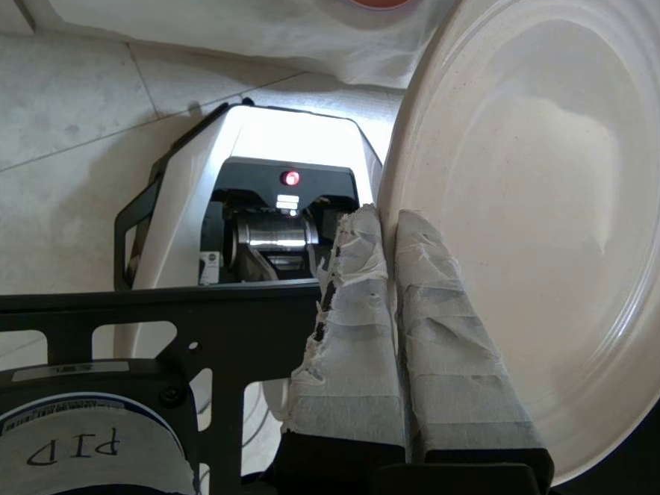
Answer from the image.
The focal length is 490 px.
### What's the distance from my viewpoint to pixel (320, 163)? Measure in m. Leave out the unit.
0.906

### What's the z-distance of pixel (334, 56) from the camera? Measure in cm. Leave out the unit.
69.5

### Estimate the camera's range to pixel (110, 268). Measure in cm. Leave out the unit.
102.2

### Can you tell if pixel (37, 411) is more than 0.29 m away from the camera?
No.

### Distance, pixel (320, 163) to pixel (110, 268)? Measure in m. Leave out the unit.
0.495

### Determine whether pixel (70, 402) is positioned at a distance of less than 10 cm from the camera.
No.

